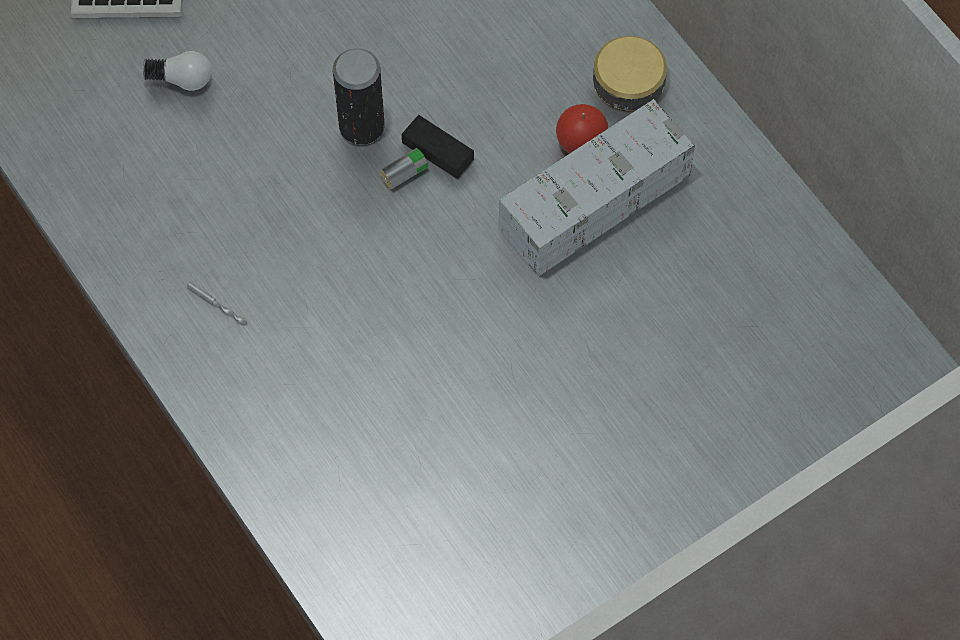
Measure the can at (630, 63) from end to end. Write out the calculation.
Real size: about 8.9 cm
Edges: (630, 36), (630, 110)
Size in pixels = 110 - 36 = 74 px
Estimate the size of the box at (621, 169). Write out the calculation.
Real size: about 23.1 cm
Edges: (511, 243), (681, 130)
Size in pixels = sqrt((681 - 511)^2 + (243 - 130)^2) = 204 px
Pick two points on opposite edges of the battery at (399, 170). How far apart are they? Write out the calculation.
Real size: about 5.2 cm
Edges: (384, 180), (423, 157)
Size in pixels = sqrt((423 - 384)^2 + (180 - 157)^2) = 45 px
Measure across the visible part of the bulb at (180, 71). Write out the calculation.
Real size: about 7.9 cm
Edges: (143, 71), (210, 71)
Size in pixels = 210 - 143 = 67 px
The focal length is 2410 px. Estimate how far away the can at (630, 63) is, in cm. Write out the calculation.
Distance from the camera = focal length * real size / size in pixels = 2410 * 8.9 / 74 = 289.9 cm
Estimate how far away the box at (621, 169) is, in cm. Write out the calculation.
Distance from the camera = focal length * real size / size in pixels = 2410 * 23.1 / 204 = 272.9 cm
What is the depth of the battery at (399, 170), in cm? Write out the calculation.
Distance from the camera = focal length * real size / size in pixels = 2410 * 5.2 / 45 = 278.5 cm
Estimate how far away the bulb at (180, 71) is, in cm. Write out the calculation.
Distance from the camera = focal length * real size / size in pixels = 2410 * 7.9 / 67 = 284.2 cm
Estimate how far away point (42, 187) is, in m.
2.769
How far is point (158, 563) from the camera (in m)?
3.525
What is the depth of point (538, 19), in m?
2.863
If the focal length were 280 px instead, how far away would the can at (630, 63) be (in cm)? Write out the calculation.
Distance from the camera = focal length * real size / size in pixels = 280 * 8.9 / 74 = 33.7 cm
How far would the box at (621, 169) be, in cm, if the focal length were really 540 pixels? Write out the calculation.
Distance from the camera = focal length * real size / size in pixels = 540 * 23.1 / 204 = 61.1 cm
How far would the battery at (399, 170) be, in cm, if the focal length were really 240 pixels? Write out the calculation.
Distance from the camera = focal length * real size / size in pixels = 240 * 5.2 / 45 = 27.7 cm
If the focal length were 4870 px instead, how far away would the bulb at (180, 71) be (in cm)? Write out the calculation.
Distance from the camera = focal length * real size / size in pixels = 4870 * 7.9 / 67 = 574.2 cm
